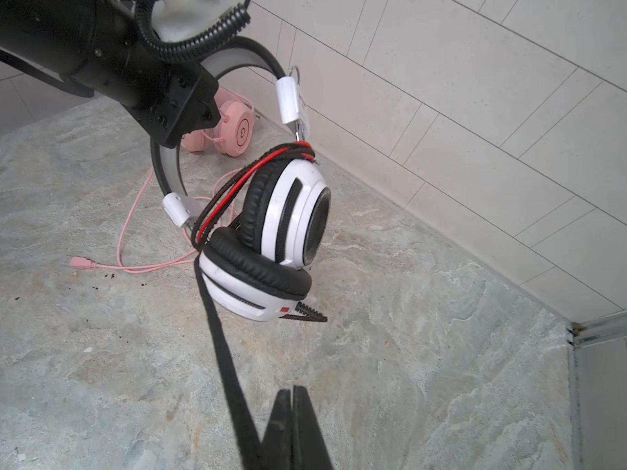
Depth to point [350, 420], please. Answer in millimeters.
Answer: 372
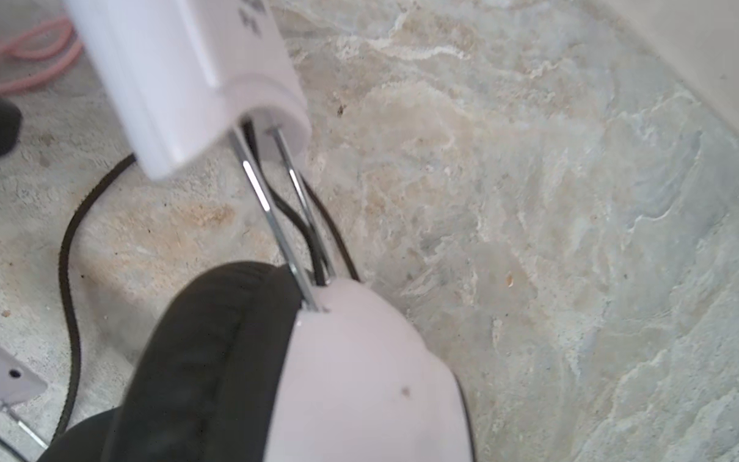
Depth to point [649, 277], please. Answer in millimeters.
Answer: 393
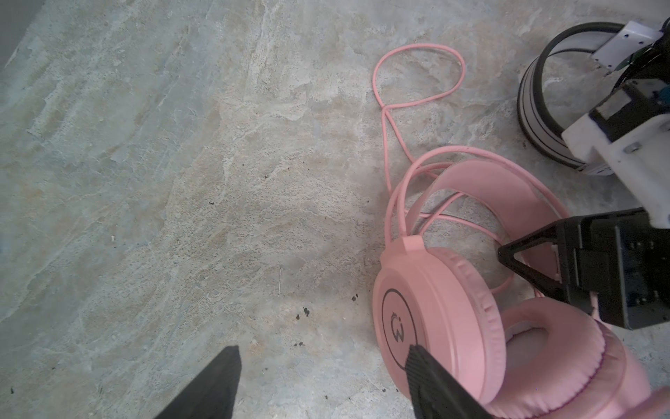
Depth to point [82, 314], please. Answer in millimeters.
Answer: 198
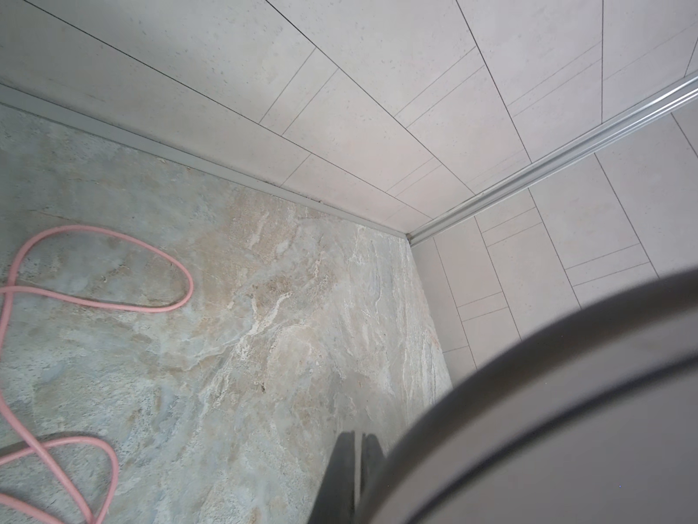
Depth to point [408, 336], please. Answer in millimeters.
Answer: 630
